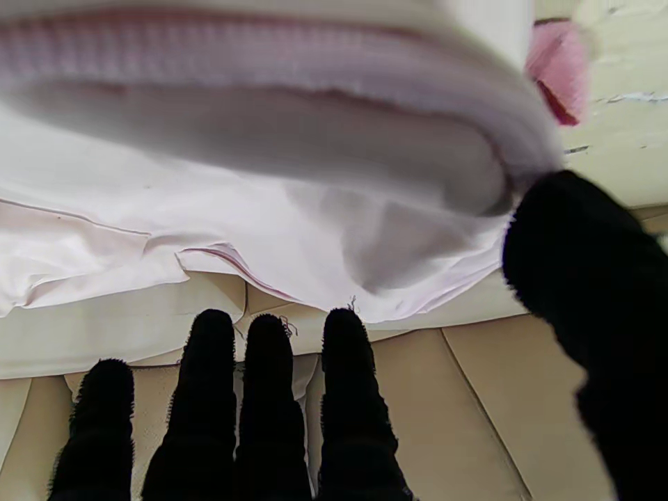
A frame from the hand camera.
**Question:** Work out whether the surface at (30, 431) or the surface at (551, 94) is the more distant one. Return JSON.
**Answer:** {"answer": "surface at (30, 431)"}

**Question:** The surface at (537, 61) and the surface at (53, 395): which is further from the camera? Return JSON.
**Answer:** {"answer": "surface at (53, 395)"}

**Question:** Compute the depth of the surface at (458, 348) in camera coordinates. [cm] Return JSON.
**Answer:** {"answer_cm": 45.6}

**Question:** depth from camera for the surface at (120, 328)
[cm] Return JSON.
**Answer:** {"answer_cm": 49.1}

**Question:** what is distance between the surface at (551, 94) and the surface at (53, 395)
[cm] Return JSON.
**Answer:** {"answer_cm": 65.2}

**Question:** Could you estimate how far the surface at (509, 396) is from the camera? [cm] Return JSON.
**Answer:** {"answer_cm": 44.0}

